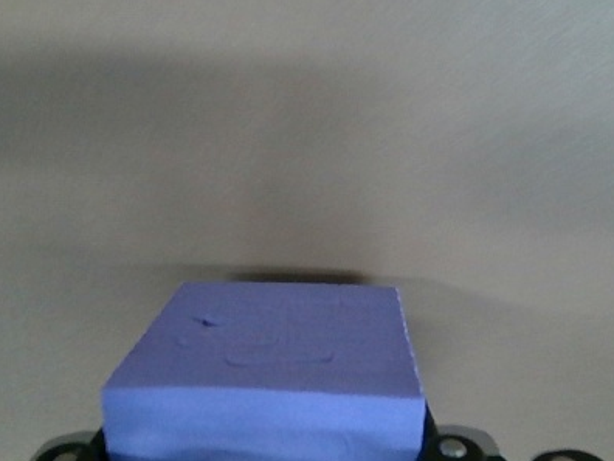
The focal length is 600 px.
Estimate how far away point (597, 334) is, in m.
0.178
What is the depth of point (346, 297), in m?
0.150
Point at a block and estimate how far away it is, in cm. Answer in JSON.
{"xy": [267, 407], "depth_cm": 10.4}
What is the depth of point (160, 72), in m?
0.170
